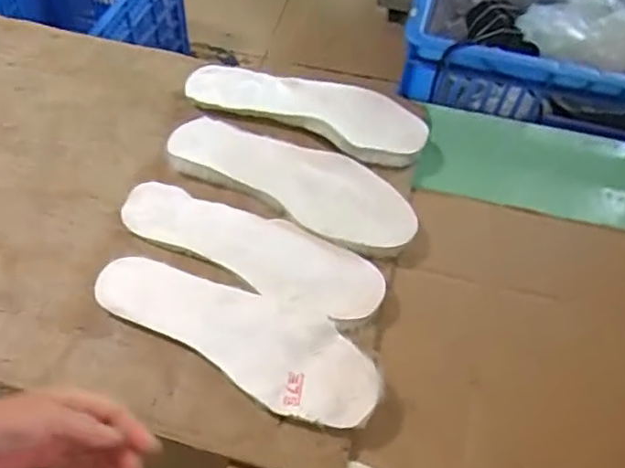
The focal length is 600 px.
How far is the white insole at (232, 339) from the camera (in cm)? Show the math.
Edges: (118, 258), (374, 413)
Real size: about 27.1 cm
Apparent size = sqrt((374 - 118)^2 + (413 - 258)^2) = 299 px
Distance from the camera = focal length * real size / apparent size = 600 * 27.1 / 299 = 54.4 cm
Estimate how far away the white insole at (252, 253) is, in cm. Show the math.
Edges: (130, 191), (380, 308)
Real size: about 27.5 cm
Apparent size = sqrt((380 - 130)^2 + (308 - 191)^2) = 276 px
Distance from the camera = focal length * real size / apparent size = 600 * 27.5 / 276 = 59.8 cm
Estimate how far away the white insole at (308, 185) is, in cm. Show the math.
Edges: (182, 125), (415, 236)
Real size: about 27.4 cm
Apparent size = sqrt((415 - 182)^2 + (236 - 125)^2) = 258 px
Distance from the camera = focal length * real size / apparent size = 600 * 27.4 / 258 = 63.7 cm
